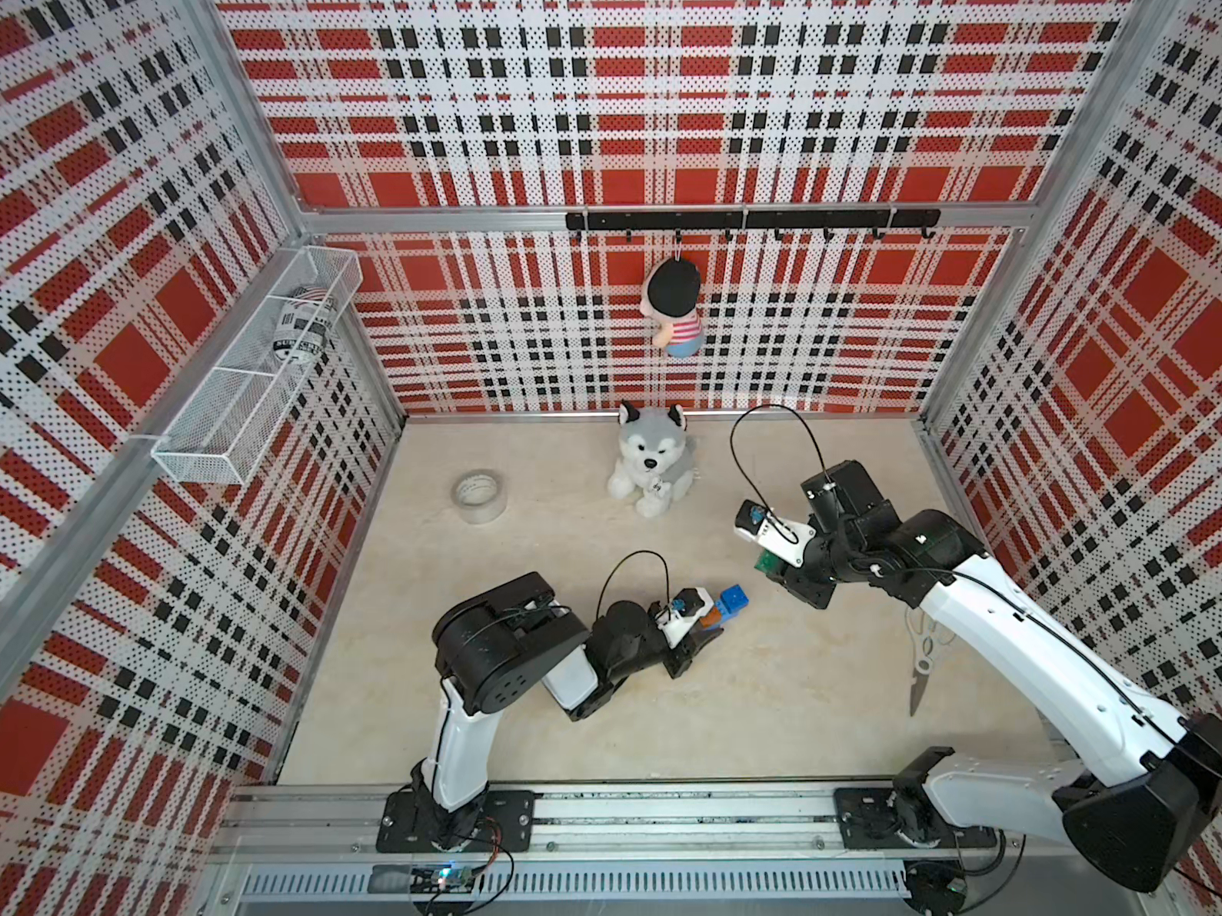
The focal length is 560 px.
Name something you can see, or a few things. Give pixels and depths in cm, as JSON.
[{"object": "white wire basket shelf", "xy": [220, 433], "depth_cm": 69.8}, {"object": "hanging boy doll", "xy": [671, 291], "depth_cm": 94.4}, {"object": "patterned can in basket", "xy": [307, 318], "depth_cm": 79.1}, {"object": "black hook rail", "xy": [876, 220], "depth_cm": 90.1}]
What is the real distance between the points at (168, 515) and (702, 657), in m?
0.728
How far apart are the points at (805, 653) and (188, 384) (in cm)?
93.3
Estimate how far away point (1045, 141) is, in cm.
84.8
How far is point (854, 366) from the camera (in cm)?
120.2
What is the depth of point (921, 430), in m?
1.244
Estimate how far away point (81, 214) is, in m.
0.576
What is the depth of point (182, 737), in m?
0.691
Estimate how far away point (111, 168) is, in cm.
60.8
